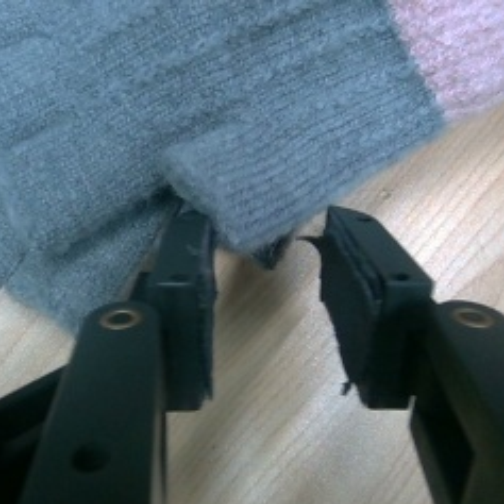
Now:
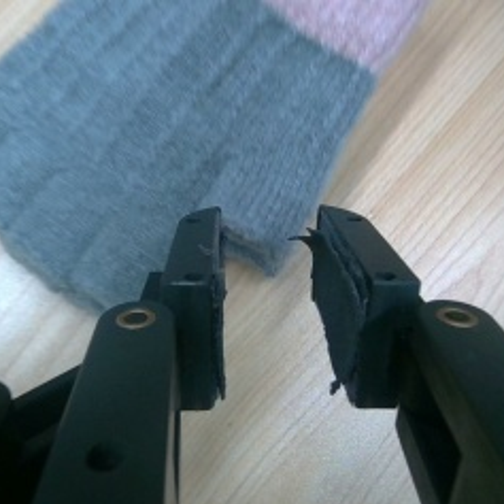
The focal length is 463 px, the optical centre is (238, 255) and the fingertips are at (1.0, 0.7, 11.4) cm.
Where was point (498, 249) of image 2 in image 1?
out of view
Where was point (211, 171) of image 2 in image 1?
[207, 125]
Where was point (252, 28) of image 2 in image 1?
out of view
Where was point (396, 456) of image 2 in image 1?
[408, 456]
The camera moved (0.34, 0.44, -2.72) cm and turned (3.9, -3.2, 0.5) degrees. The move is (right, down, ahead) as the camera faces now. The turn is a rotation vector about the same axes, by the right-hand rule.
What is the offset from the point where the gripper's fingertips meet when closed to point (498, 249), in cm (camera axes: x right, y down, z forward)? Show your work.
Same point in image 1: out of view, so can't triangulate
Estimated depth: about 15.3 cm
Right of the camera = (x - centre x) * depth / focal length = (498 - 238) * 15.3 / 463 = 8.6 cm
Down from the camera = (y - centre y) * depth / focal length = (249 - 255) * 15.3 / 463 = -0.2 cm
From the fingertips = (right, down, depth) - fingertips = (8.6, -0.2, 15.3) - (1.0, 0.7, 11.4) = (7.6, -0.9, 3.9) cm
Between the fingers? no
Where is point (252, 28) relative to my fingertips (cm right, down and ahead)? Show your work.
Same point in image 1: out of view, so can't triangulate
Estimated depth: about 13.9 cm
Right of the camera = (x - centre x) * depth / focal length = (252 - 238) * 13.9 / 463 = 0.4 cm
Down from the camera = (y - centre y) * depth / focal length = (28 - 255) * 13.9 / 463 = -6.8 cm
From the fingertips = (right, down, depth) - fingertips = (0.4, -6.8, 13.9) - (1.0, 0.7, 11.4) = (-0.6, -7.5, 2.5) cm
Between the fingers? no
